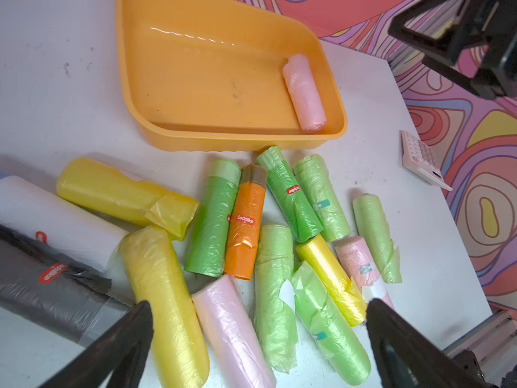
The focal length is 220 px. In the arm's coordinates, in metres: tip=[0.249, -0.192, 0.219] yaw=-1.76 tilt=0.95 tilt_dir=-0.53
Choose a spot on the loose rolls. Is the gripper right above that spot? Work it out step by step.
Loose rolls: at (275, 261)
Spot straight below the gripper: (190, 299)
Offset right in the image ≈ 0.098 m
Offset up in the image ≈ 0.040 m
Image right, in the arm's axes = (cos(yaw), sin(yaw)) = (cos(-1.76), sin(-1.76)) = (-0.188, -0.982)
Image up, in the arm's axes = (-sin(yaw), cos(yaw)) = (0.982, -0.188)
Move = offset right × image right + offset up × image up = 0.098 × (-0.188, -0.982) + 0.040 × (0.982, -0.188) = (0.021, -0.104) m
Target = tip + move = (0.249, -0.192) + (0.021, -0.104) = (0.270, -0.296) m
Distance to move = √(0.021² + (-0.104)²) = 0.106 m
Lined up (within 0.02 m)? 0.106 ≥ 0.02, so no
